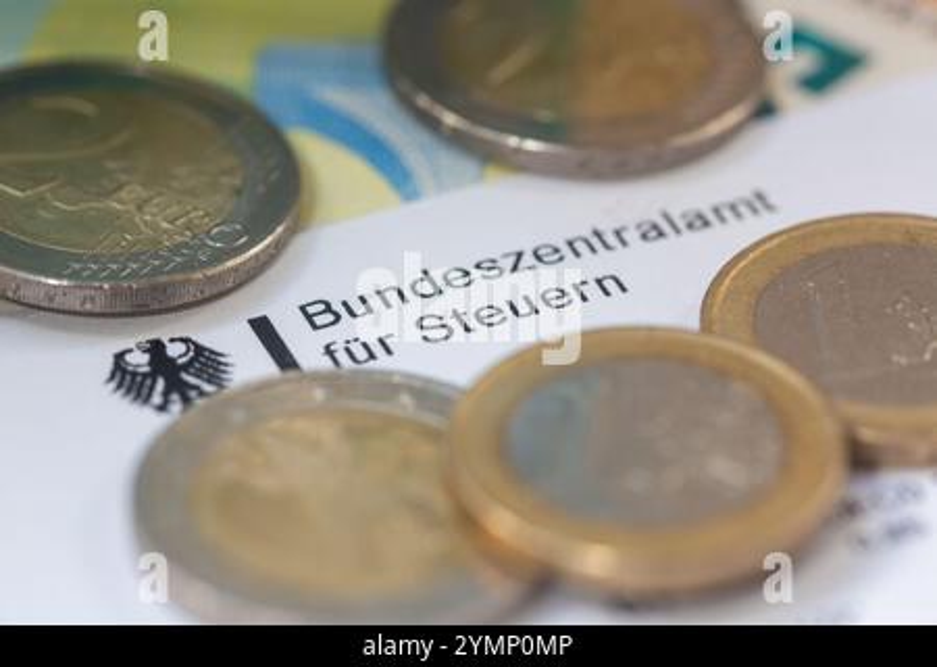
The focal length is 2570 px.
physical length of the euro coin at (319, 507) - 2.5 centimetres
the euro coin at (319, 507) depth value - 16.0 centimetres
